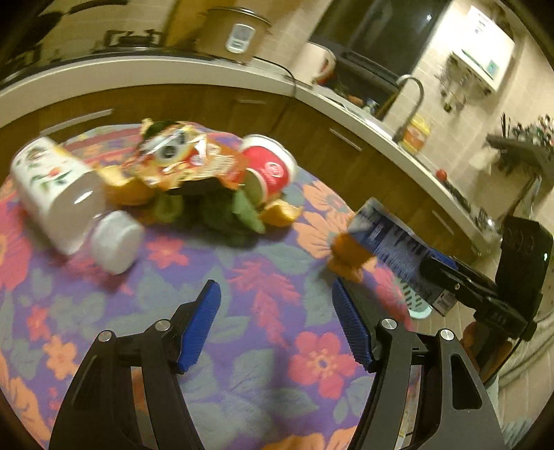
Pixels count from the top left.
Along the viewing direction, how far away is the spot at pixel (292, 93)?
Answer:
Roughly 26.8 in
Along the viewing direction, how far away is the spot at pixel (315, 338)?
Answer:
Roughly 6.4 in
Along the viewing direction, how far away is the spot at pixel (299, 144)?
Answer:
Roughly 32.0 in
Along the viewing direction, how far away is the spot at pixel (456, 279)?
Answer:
Roughly 5.0 in
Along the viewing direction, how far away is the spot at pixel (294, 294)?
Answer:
Roughly 7.3 in
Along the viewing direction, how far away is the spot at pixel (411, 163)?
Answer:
Roughly 24.3 in
